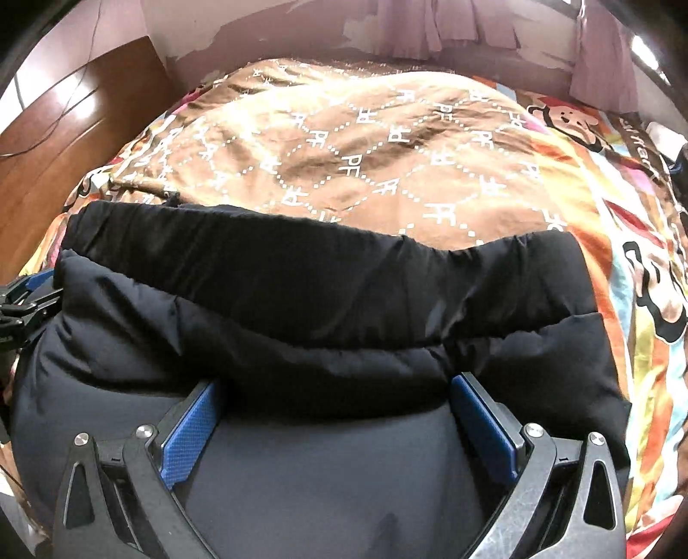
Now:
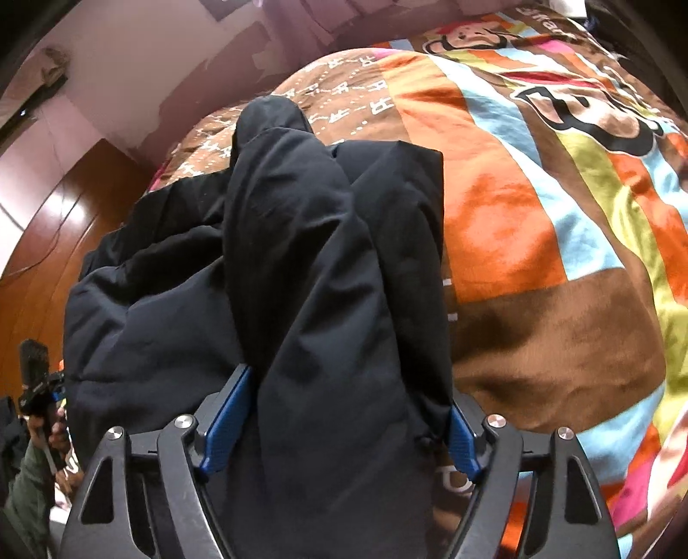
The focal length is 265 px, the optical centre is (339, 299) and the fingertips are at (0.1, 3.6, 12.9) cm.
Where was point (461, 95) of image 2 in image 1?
[611, 260]
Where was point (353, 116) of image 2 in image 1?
[520, 211]
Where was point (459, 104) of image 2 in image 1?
[606, 268]
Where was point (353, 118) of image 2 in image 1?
[520, 214]
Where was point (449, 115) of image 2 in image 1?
[599, 278]
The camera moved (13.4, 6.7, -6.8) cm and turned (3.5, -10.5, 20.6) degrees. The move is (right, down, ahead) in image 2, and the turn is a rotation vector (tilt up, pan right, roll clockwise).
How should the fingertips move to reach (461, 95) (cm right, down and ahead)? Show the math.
Match in image 1: (611, 260)
Lens distortion: too large to triangulate
Depth by eye ≈ 17.3 cm
Right of the camera ≈ 11.5 cm
Down from the camera ≈ -19.2 cm
From the fingertips = (right, down, depth) − fingertips = (11.5, -19.2, 17.3) − (0.1, 3.6, 12.9) = (11.4, -22.8, 4.4) cm
If I closed now, would that point be between the fingertips? no
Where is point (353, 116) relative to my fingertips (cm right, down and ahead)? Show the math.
Match in image 1: (520, 211)
Lens distortion: too large to triangulate
Depth by eye ≈ 21.7 cm
Right of the camera ≈ 1.4 cm
Down from the camera ≈ -18.3 cm
From the fingertips = (right, down, depth) − fingertips = (1.4, -18.3, 21.7) − (0.1, 3.6, 12.9) = (1.3, -21.9, 8.8) cm
If I closed now, would that point be between the fingertips? no
